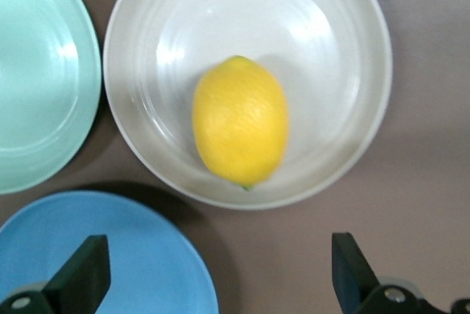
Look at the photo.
After setting the jaws for the beige-pink plate at pixel [332, 30] and then reaching for the lemon, is the jaw gap too wide or too narrow? Answer in JSON. Answer: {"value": "too wide"}
A snug case is made for the lemon and another for the beige-pink plate at pixel [332, 30]. Which case should the gripper reach for to store the beige-pink plate at pixel [332, 30], the bigger box or the smaller box? Answer in JSON. Answer: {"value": "the bigger box"}
To get the mint green plate at pixel [4, 60] out of the picture by the shortest sideways route, do I slide it right or left? Answer in JSON. Answer: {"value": "left"}
